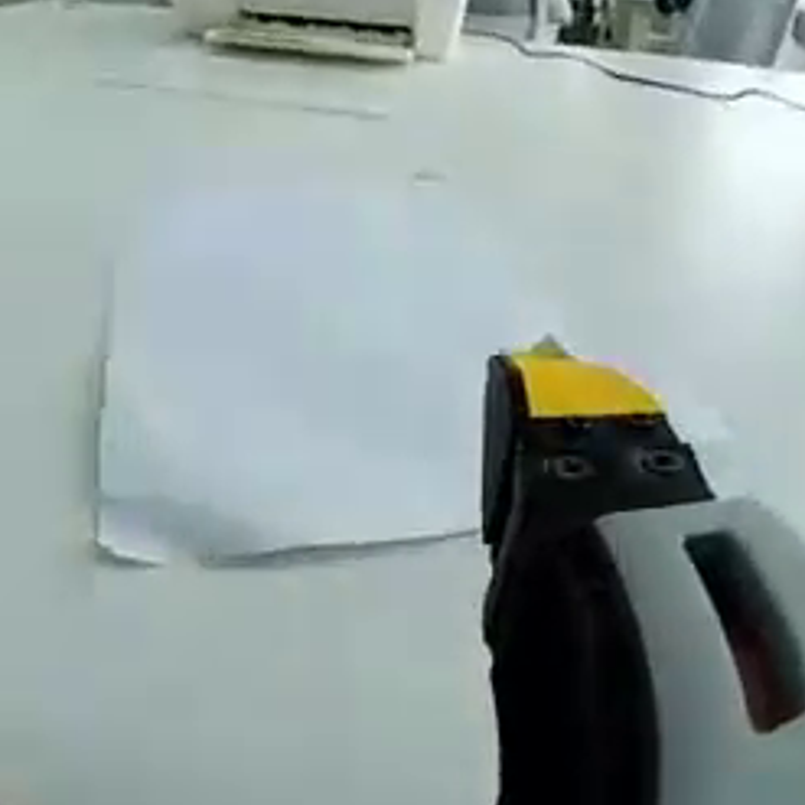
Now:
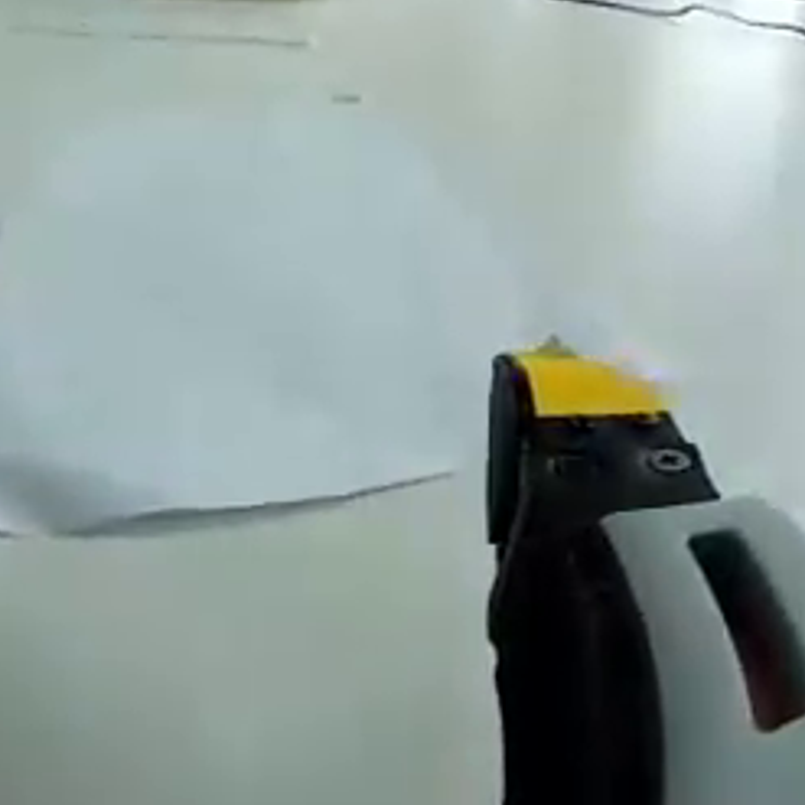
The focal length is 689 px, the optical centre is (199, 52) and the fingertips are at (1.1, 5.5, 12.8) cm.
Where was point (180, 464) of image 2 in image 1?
[302, 505]
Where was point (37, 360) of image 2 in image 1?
[171, 407]
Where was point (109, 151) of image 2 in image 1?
[215, 214]
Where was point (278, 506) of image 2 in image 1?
[379, 545]
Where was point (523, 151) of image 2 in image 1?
[591, 231]
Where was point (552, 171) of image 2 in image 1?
[618, 251]
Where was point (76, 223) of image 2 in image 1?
[193, 281]
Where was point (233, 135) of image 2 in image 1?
[327, 204]
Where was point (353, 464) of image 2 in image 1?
[432, 508]
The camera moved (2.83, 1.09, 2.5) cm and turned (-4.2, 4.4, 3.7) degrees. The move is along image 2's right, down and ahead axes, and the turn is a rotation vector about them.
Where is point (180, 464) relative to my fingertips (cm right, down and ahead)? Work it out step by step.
Same point in image 1: (302, 505)
Lens distortion: too large to triangulate
Depth by eye ≈ 14.9 cm
Right of the camera ≈ -0.5 cm
Down from the camera ≈ 10.2 cm
From the fingertips = (right, down, depth) - fingertips = (-0.5, 10.2, 14.9) - (1.1, 5.5, 12.8) = (-1.6, 4.7, 2.1) cm
Between the fingers? no
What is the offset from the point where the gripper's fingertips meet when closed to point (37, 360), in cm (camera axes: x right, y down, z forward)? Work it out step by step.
Same point in image 1: (171, 407)
Lens distortion: too large to triangulate
Depth by eye ≈ 18.8 cm
Right of the camera ≈ -4.9 cm
Down from the camera ≈ 9.2 cm
From the fingertips = (right, down, depth) - fingertips = (-4.9, 9.2, 18.8) - (1.1, 5.5, 12.8) = (-6.0, 3.7, 6.0) cm
Between the fingers? no
